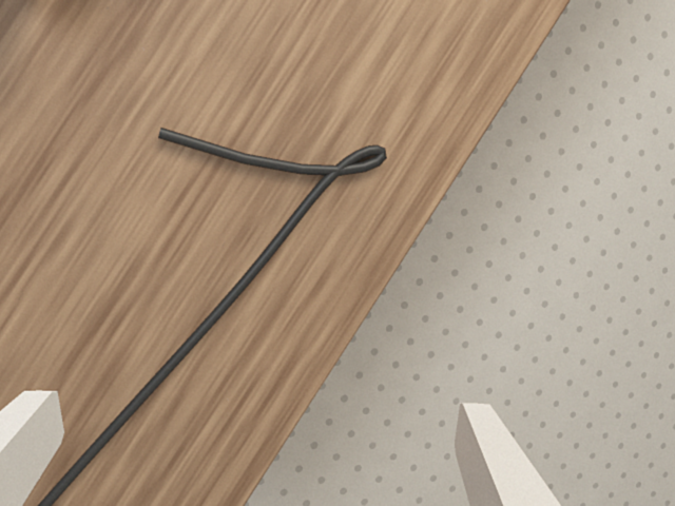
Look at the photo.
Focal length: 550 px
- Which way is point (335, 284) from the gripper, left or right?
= right
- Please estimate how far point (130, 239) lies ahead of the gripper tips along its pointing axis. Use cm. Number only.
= 22.3
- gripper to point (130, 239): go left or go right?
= left
